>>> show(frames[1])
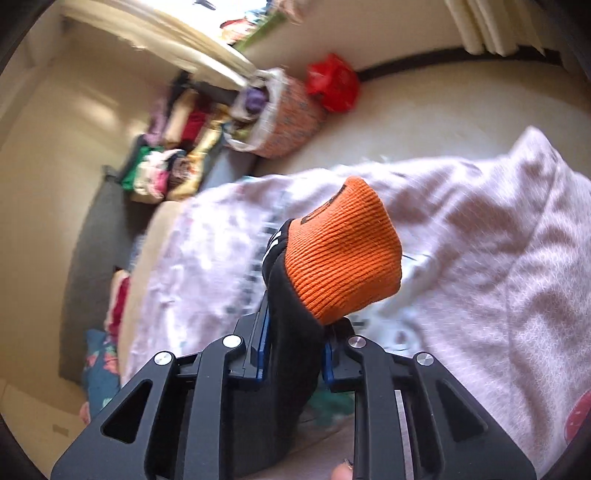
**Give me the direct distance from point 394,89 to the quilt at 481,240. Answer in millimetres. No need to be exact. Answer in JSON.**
{"estimate_mm": 1206}

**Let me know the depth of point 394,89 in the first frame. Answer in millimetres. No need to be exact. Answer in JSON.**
{"estimate_mm": 898}

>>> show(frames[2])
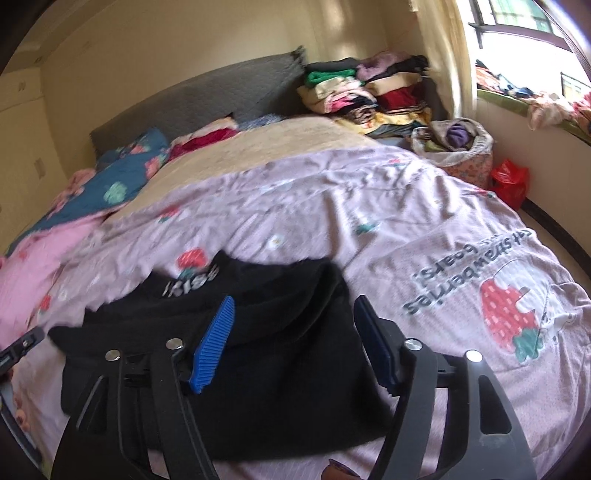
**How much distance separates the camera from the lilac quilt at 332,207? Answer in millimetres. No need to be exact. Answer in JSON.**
{"estimate_mm": 383}

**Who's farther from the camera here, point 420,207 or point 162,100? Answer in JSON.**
{"estimate": "point 162,100"}

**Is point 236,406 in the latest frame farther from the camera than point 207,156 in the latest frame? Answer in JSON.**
{"estimate": false}

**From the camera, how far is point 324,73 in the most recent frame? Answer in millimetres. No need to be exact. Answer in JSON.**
{"estimate_mm": 1231}

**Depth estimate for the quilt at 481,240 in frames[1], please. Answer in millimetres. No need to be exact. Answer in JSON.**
{"estimate_mm": 98}

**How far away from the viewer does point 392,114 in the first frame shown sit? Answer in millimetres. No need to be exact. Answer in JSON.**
{"estimate_mm": 867}

